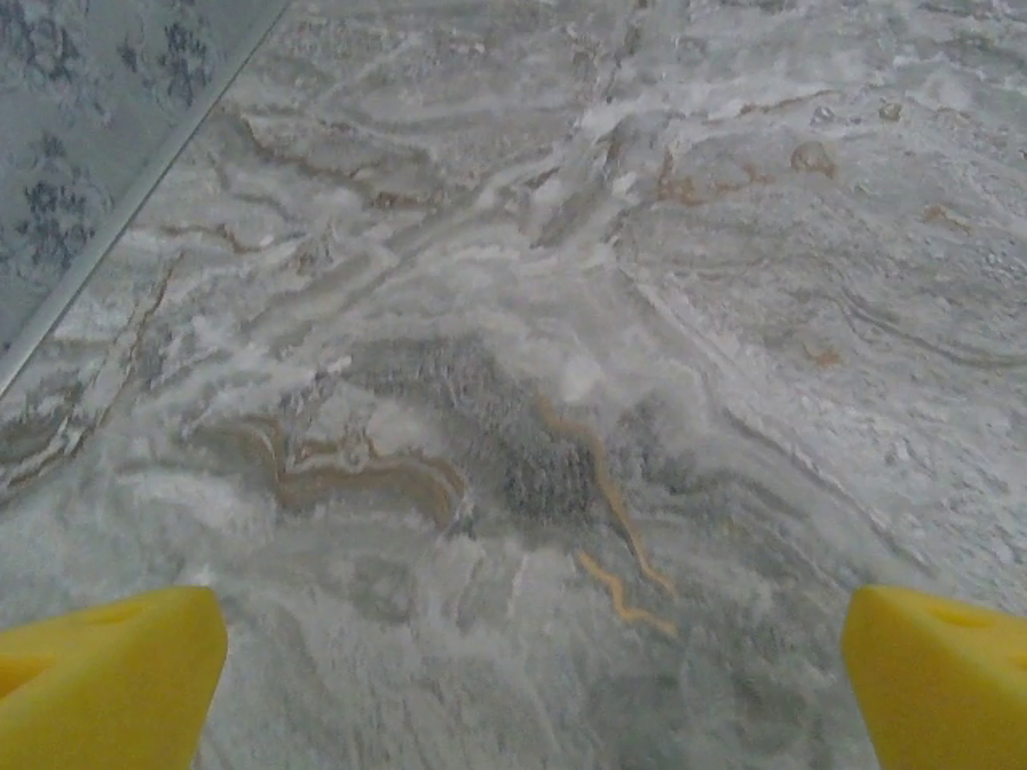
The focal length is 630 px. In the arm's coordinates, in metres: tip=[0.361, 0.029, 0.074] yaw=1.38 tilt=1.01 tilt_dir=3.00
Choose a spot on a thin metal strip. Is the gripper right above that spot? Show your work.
Thin metal strip: pixel (55, 305)
Where the gripper would land: (543, 669)
Error right in the picture ≈ -0.169 m
Error up in the picture ≈ 0.117 m
Picture right, in the arm's axes = (cos(yaw), sin(yaw)) = (cos(1.38), sin(1.38)) = (0.190, 0.982)
Picture up, in the arm's axes = (-sin(yaw), cos(yaw)) = (-0.982, 0.190)
Move = error right * picture right + error up * picture up = -0.169 * (0.190, 0.982) + 0.117 * (-0.982, 0.190) = (-0.147, -0.144) m
New position = tip + move = (0.361, 0.029) + (-0.147, -0.144) = (0.214, -0.115) m
Distance to move = sqrt((-0.147)^2 + (-0.144)^2) = 0.206 m
Lined up (within 0.02 m)? 0.206 >= 0.02, so no
